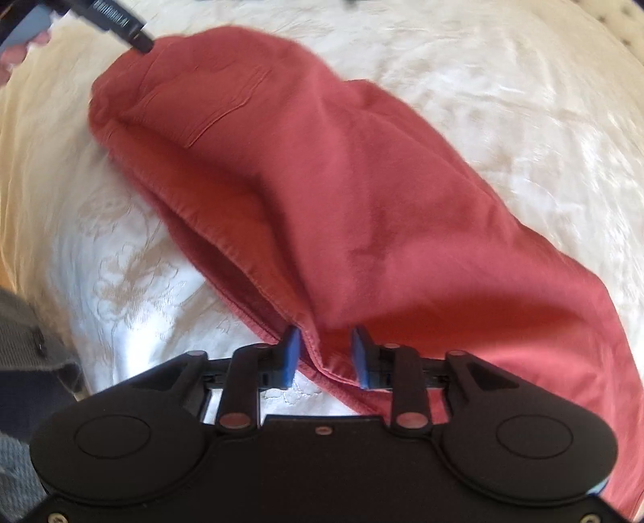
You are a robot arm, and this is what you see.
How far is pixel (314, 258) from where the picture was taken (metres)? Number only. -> 0.150
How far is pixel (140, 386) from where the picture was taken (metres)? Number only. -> 0.064
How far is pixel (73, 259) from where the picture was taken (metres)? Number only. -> 0.196
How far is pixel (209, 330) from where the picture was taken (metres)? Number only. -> 0.184
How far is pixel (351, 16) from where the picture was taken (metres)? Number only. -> 0.349
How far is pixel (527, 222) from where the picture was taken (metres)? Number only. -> 0.238
